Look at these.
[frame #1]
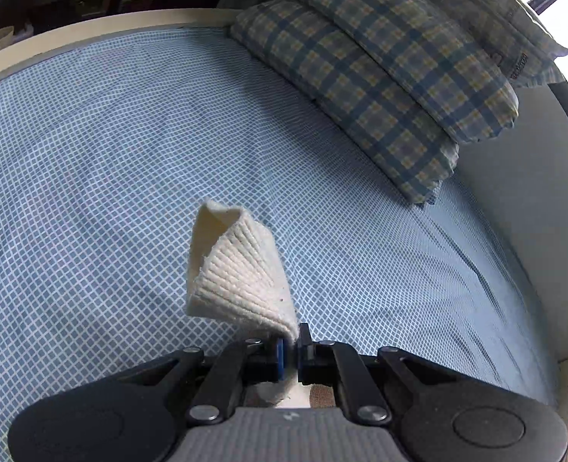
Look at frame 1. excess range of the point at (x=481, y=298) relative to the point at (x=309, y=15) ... 0.10 metres
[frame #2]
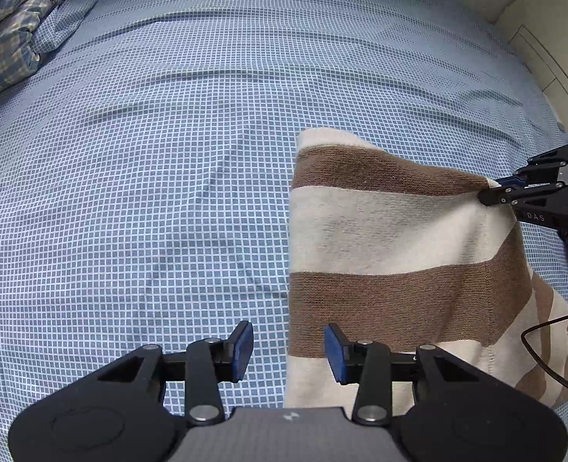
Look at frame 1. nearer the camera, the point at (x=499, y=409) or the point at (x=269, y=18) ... the point at (x=499, y=409)
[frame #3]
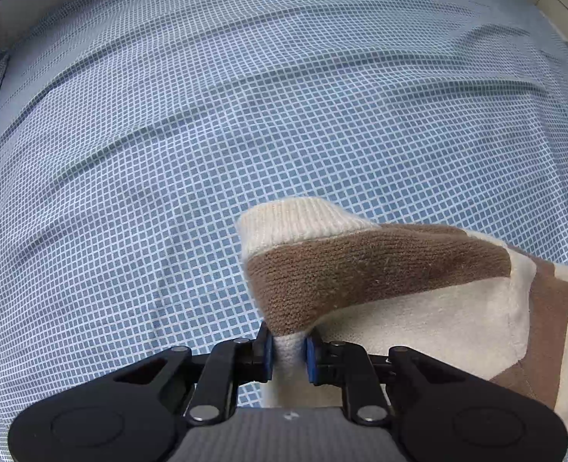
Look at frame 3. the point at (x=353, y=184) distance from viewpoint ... 0.21 metres
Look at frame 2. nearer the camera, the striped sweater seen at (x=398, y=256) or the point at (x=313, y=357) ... the point at (x=313, y=357)
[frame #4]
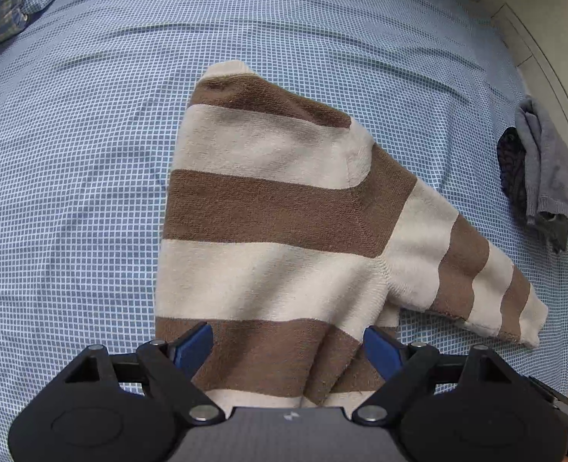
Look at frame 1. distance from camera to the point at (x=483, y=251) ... 0.66 metres
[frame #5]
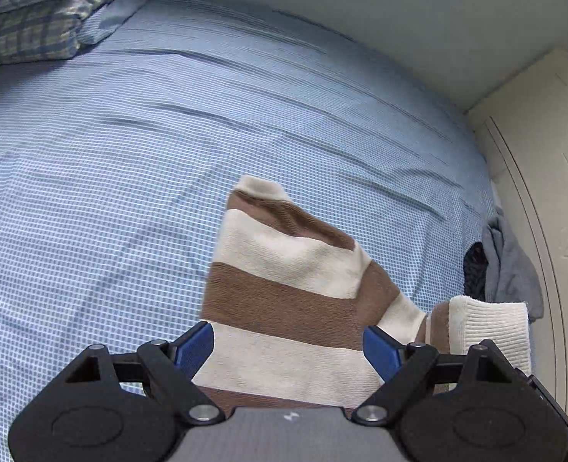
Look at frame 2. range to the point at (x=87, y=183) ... 0.26 metres
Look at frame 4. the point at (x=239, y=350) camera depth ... 0.25 metres
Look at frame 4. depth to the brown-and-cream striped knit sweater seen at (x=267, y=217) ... 0.28 metres
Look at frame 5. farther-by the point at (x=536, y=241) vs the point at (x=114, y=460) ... 0.65 metres
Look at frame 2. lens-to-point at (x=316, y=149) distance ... 0.26 metres
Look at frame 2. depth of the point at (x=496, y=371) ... 0.22 metres
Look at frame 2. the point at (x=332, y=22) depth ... 0.43 metres
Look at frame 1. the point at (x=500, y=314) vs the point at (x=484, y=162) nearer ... the point at (x=500, y=314)
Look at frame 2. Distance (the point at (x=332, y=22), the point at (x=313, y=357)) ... 0.54 metres
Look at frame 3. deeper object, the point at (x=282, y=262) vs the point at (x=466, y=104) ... the point at (x=466, y=104)
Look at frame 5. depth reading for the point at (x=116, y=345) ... 0.23 metres
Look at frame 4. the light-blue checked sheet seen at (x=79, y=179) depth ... 0.27 metres
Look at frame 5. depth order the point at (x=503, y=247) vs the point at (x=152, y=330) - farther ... the point at (x=503, y=247)
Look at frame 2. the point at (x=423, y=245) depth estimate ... 0.25 metres
